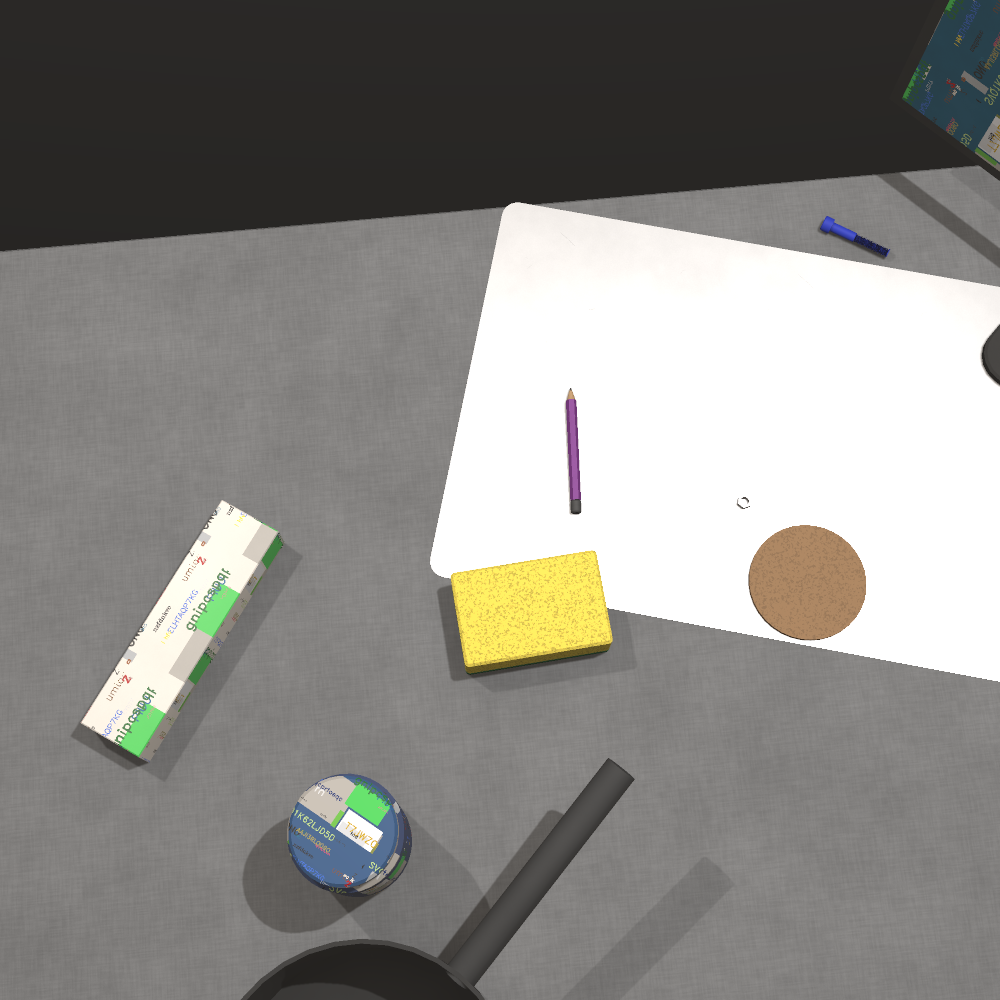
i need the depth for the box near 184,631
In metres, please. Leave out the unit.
1.15
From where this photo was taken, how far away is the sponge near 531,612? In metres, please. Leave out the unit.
1.15
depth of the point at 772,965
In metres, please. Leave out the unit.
1.12
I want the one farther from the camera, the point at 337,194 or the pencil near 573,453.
point at 337,194
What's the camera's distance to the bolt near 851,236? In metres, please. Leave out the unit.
1.26
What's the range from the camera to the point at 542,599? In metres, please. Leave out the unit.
1.15
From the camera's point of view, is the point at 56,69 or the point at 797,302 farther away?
point at 56,69
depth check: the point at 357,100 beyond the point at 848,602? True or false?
true
